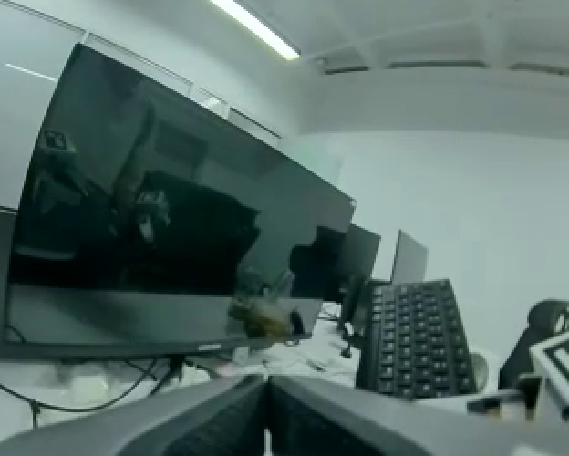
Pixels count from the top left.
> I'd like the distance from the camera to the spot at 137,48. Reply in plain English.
It's roughly 2.29 m from the lens.
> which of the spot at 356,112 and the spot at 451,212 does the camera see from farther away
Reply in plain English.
The spot at 356,112 is farther.
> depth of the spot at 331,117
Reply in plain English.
Maybe 3.69 m.
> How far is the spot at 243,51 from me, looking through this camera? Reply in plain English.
3.16 m or so.
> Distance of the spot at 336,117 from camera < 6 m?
Yes
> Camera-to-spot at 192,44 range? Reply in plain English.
Around 2.69 m.
